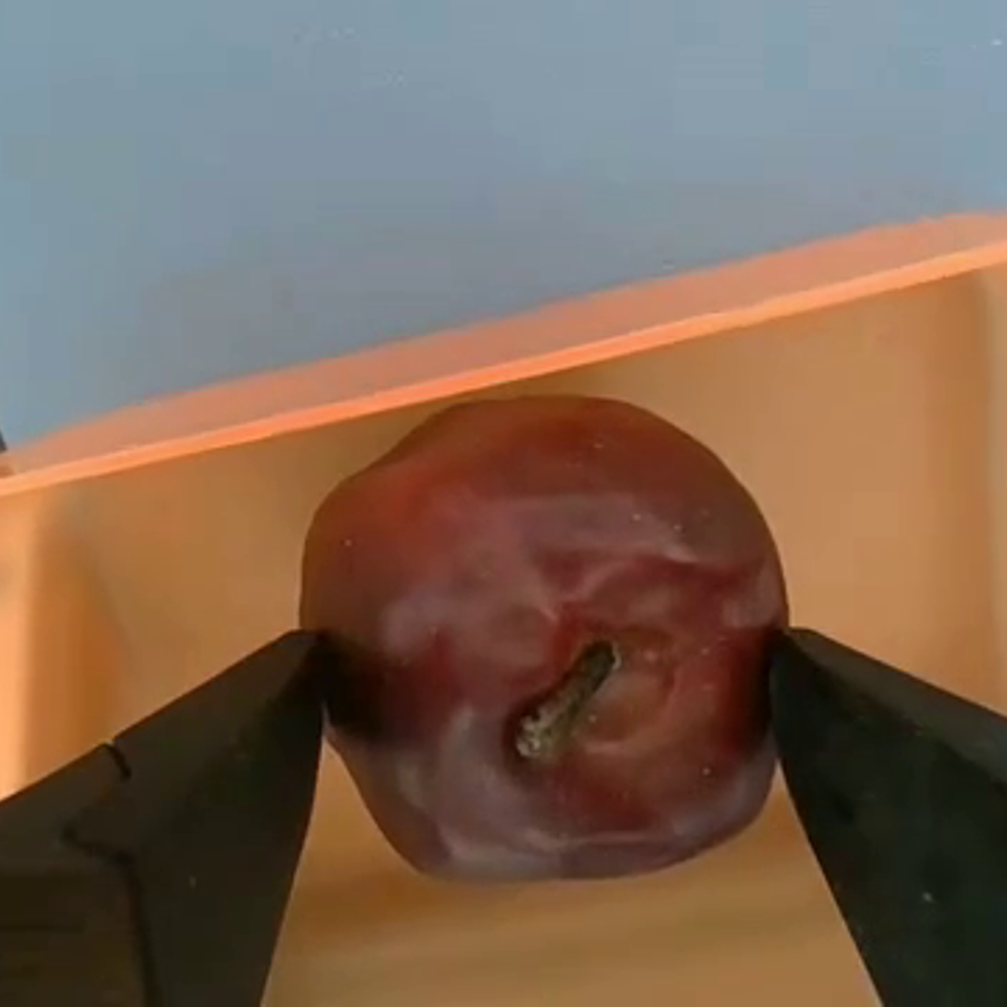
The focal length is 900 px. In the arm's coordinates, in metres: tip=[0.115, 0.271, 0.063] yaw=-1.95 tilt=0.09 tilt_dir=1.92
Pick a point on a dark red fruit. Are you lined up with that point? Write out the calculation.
Dark red fruit: pixel (541, 630)
Spot straight below the gripper: (543, 658)
Error right in the image ≈ -0.001 m
Error up in the image ≈ 0.009 m
Image right, in the arm's axes = (cos(yaw), sin(yaw)) = (cos(-1.95), sin(-1.95)) = (-0.370, -0.929)
Image up, in the arm's axes = (-sin(yaw), cos(yaw)) = (0.929, -0.370)
Move = error right × image right + error up × image up = -0.001 × (-0.370, -0.929) + 0.009 × (0.929, -0.370) = (0.009, -0.002) m
Goal = tip + move = (0.115, 0.271) + (0.009, -0.002) = (0.124, 0.269) m
Distance to move = √(0.009² + (-0.002)²) = 0.009 m
Lined up (within 0.02 m)? 0.009 < 0.02, so yes
